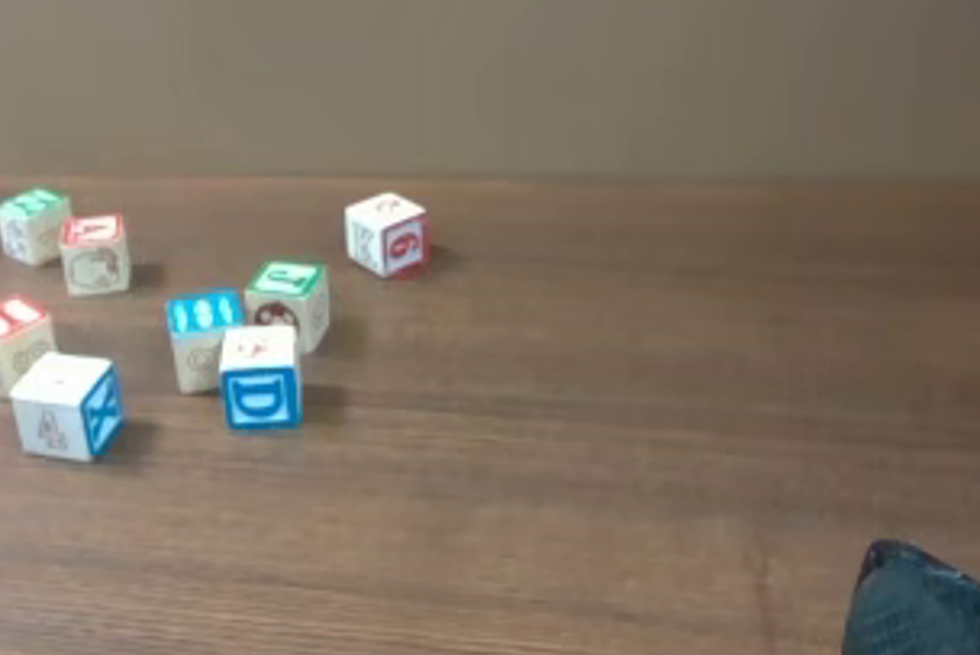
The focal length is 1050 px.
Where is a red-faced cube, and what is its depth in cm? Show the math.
Pixel: (388, 221)
Endpoints: (386, 195), (386, 275)
Size in pixels = 275 - 195 = 80 px
True size ≈ 4.0 cm
Distance = focal length · true size / size in pixels = 1050 · 4.0 / 80 = 52.5 cm
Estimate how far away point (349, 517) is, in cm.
36.7
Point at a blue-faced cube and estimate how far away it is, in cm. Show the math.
Pixel: (66, 398)
Endpoints: (14, 406), (120, 406)
Size in pixels = 120 - 14 = 106 px
True size ≈ 4.0 cm
Distance = focal length · true size / size in pixels = 1050 · 4.0 / 106 = 39.6 cm
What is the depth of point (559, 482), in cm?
37.8
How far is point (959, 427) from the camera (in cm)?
38.9
